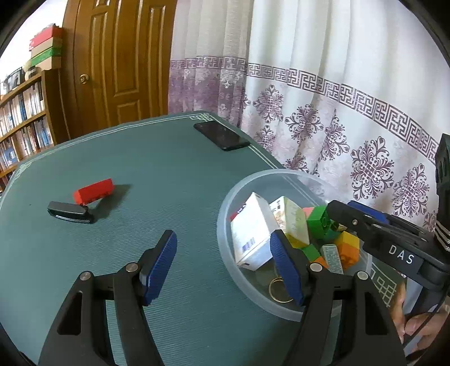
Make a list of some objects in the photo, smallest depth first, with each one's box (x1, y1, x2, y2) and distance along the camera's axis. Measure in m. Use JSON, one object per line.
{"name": "white box", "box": [231, 192, 279, 271], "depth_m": 0.162}
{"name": "orange block", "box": [336, 243, 359, 271], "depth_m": 0.166}
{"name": "green block", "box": [301, 244, 320, 262], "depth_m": 0.166}
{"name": "white box", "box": [270, 196, 310, 249], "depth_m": 0.175}
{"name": "green block", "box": [307, 206, 331, 239], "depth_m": 0.184}
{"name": "red block", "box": [73, 178, 114, 206], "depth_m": 0.187}
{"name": "clear plastic bowl", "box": [217, 169, 372, 321], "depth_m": 0.279}
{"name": "black smartphone", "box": [194, 120, 250, 151], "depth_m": 0.406}

